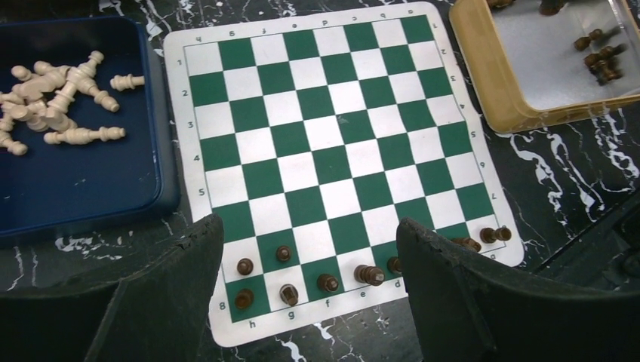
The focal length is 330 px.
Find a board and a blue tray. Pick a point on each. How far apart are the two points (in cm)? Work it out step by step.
Board: at (332, 139), depth ≈ 35.3 cm
Blue tray: at (78, 188), depth ≈ 31.0 cm
Gap in the image plane ≈ 25.1 cm
Depth gap = 35.3 − 31.0 = 4.3 cm
Distance = √(gap in the image plane² + depth gap²) = √(25.1² + 4.3²) = 25.5 cm
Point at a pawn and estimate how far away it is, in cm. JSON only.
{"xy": [583, 41], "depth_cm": 41.3}
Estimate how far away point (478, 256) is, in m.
0.096
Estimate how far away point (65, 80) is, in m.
0.318
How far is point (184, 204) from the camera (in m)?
0.322
